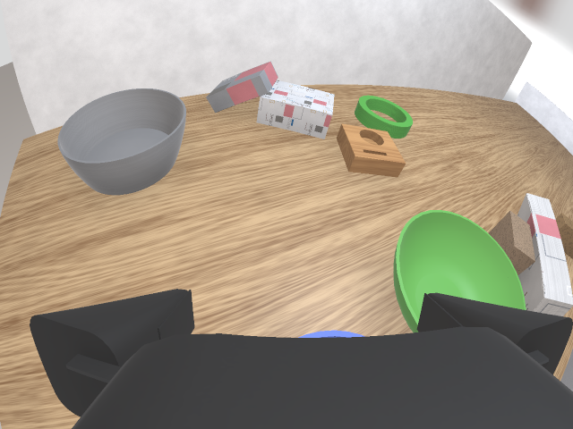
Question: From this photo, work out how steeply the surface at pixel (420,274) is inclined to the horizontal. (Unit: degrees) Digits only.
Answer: 7

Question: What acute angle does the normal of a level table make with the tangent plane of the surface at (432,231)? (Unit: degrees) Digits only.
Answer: 32

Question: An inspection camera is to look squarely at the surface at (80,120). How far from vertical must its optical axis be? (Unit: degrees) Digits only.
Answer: 82

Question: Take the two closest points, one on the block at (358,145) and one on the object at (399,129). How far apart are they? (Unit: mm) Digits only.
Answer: 32

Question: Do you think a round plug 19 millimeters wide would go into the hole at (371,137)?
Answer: Yes

